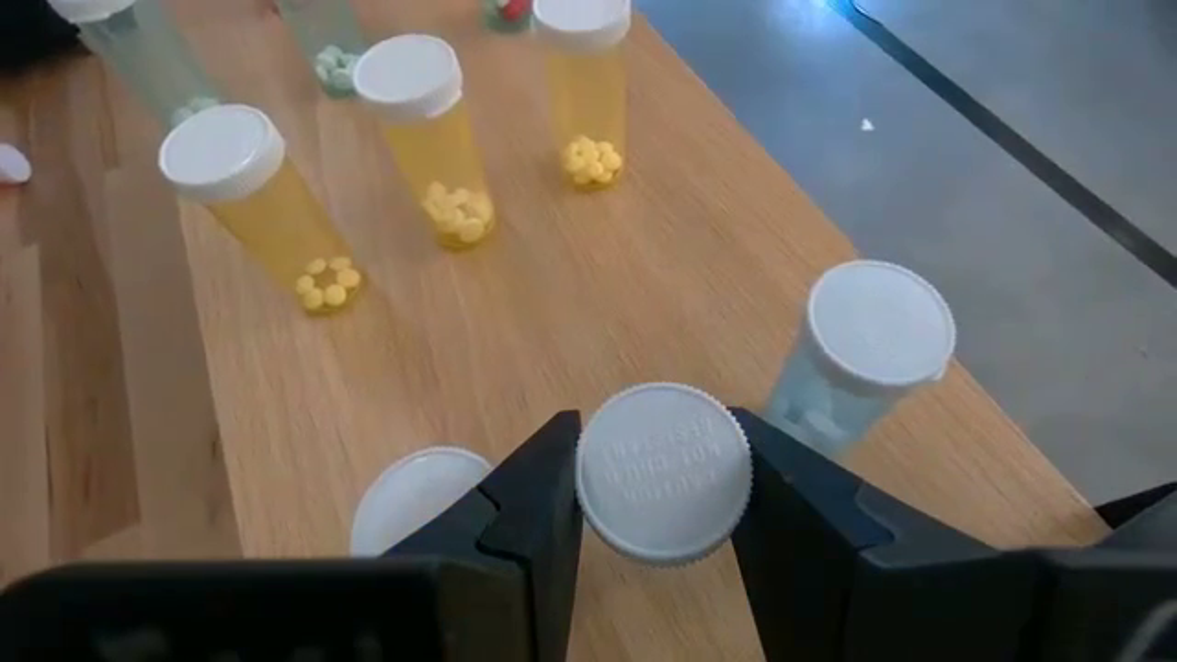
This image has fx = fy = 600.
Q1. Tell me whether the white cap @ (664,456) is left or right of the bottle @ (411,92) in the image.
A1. Right.

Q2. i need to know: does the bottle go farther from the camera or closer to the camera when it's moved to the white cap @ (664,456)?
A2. Closer.

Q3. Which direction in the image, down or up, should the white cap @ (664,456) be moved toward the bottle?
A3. Up.

